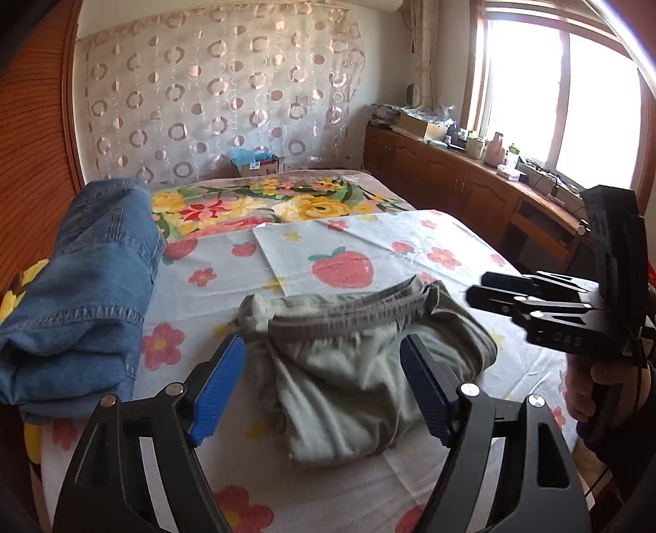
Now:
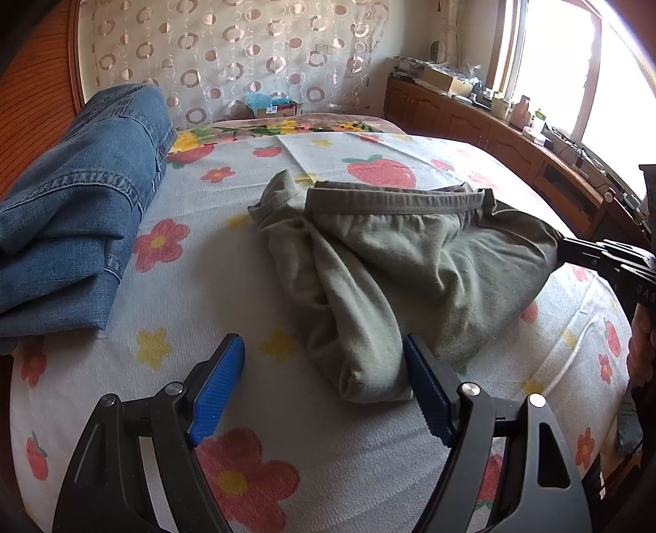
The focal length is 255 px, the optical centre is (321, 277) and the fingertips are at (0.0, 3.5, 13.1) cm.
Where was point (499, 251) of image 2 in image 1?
[432, 351]
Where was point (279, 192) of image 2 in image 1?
[248, 319]
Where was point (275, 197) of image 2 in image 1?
[246, 323]
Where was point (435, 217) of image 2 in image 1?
[370, 334]
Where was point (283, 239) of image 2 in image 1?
[252, 359]
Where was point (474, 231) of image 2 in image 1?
[414, 329]
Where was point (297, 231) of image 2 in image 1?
[263, 352]
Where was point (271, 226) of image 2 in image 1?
[246, 346]
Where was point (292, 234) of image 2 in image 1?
[259, 354]
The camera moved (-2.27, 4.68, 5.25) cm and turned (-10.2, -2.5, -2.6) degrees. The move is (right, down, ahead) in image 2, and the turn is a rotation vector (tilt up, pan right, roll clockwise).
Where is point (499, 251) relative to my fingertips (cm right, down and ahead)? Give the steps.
Same point in image 1: (432, 351)
Lens distortion: too large to triangulate
Depth by eye ≈ 14.1 cm
Right of the camera ≈ 12.0 cm
Down from the camera ≈ -1.7 cm
Offset = (right, down, depth) - fingertips = (12.0, -1.7, 14.1) - (0.0, 3.5, 13.1) = (12.0, -5.2, 1.0) cm
Is that point where the fingertips would close? no
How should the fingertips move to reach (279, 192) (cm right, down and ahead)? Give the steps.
Same point in image 1: (248, 319)
Lens distortion: small
With the camera's turn undone = (248, 319) rotated by (10.2, 2.5, 2.6) degrees = (260, 270)
Disparity in y = 270 - 192 = 78 px
Pixels from centre = 270 - 277 = -7 px
Depth = (focal length × move down - pixels from centre × move ahead) / disparity = (255 × 4.68 - (-7) × 5.25) / 78 = (1193.4 - (-36.75)) / 78 = 1230.15 / 78 = 15.8 cm
Right of the camera ≈ -2.8 cm
Down from the camera ≈ -5.5 cm
Offset = (right, down, depth) - fingertips = (-2.8, -5.5, 15.8) - (0.0, 3.5, 13.1) = (-2.8, -9.0, 2.7) cm
Is that point where the fingertips would close? no
